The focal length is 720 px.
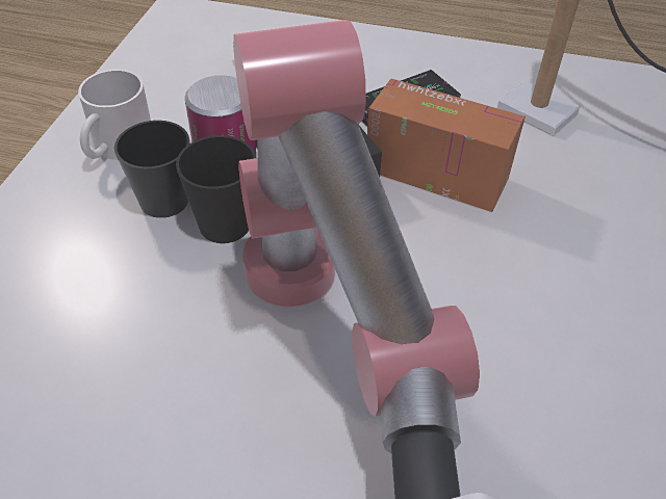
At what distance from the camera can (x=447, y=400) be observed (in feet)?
1.71

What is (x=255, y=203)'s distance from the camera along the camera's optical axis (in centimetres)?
63.4

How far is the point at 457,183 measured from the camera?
0.82m

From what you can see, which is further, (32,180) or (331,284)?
(32,180)

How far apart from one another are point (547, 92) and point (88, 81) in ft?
1.86

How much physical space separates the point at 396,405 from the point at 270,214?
0.707 feet

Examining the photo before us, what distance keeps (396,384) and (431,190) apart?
14.40 inches

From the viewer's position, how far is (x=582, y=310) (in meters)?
0.74

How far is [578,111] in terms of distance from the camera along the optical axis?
3.093 feet

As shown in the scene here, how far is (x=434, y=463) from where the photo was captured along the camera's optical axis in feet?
1.60

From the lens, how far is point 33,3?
2.32 m

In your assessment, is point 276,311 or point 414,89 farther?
point 414,89

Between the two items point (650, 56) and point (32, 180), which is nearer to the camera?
point (32, 180)

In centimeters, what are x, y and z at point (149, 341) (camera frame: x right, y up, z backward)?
(-18.1, -9.1, -69.9)

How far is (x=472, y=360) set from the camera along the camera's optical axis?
537mm

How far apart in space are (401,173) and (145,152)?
0.30m

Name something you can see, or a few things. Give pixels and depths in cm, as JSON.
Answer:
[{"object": "mug", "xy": [113, 115], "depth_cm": 82.7}, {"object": "cup", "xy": [153, 151], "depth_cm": 81.4}, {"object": "box", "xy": [444, 142], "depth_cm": 78.7}]

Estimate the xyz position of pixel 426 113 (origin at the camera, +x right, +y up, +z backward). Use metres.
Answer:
(0.102, 0.149, -0.793)
